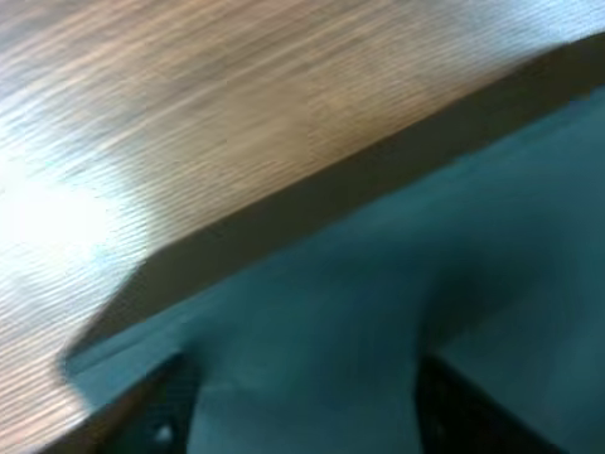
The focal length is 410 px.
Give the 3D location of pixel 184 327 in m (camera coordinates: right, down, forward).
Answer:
(-0.026, 0.022, 0.089)

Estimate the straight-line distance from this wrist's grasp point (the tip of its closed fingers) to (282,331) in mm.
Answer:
12

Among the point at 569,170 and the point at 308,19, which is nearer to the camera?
the point at 569,170

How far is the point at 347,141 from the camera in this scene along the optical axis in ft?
0.548

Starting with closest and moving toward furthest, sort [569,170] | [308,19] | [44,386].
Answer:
[569,170] → [308,19] → [44,386]

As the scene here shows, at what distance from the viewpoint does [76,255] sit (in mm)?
170

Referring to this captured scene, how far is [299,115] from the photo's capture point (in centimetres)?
16.3

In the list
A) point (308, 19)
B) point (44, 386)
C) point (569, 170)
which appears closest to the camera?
point (569, 170)

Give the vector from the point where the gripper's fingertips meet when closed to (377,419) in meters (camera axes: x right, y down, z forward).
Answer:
(0.018, 0.014, 0.006)

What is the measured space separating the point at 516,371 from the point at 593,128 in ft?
0.195

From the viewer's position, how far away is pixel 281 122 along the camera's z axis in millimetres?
163

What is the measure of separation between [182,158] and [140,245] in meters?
0.041

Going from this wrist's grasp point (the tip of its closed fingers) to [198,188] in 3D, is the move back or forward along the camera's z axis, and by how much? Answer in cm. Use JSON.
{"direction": "forward", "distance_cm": 7.2}

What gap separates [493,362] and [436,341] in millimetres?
17

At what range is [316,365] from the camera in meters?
0.094

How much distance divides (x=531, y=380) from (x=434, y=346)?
1.13 inches

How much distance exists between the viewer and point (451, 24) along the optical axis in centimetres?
15.9

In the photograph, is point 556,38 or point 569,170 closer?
point 569,170

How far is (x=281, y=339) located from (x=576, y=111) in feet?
0.261

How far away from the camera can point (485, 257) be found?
0.297 ft

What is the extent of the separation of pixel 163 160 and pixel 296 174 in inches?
2.11

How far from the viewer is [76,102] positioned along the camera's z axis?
0.508ft

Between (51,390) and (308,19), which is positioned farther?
(51,390)

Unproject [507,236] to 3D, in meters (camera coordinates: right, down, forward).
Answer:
(0.045, 0.002, 0.089)

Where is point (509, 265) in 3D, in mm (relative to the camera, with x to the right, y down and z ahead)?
(47, 9, 91)

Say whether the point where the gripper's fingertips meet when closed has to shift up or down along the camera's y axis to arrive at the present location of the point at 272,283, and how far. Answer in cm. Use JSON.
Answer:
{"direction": "up", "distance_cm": 2.2}

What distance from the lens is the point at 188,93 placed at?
15.7 centimetres
